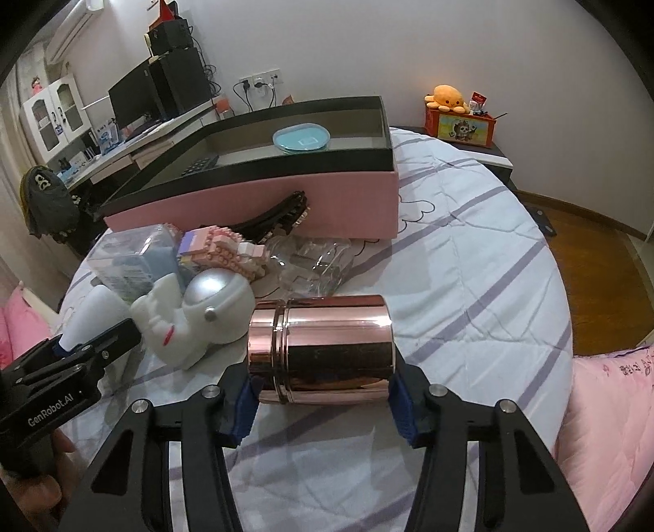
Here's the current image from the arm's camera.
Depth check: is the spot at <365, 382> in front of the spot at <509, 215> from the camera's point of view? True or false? true
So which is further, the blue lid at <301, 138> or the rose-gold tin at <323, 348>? the blue lid
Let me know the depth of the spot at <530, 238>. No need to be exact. 153 mm
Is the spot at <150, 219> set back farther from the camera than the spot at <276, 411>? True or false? true
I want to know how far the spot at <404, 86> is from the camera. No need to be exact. 949 mm
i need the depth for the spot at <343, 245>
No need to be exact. 167 mm
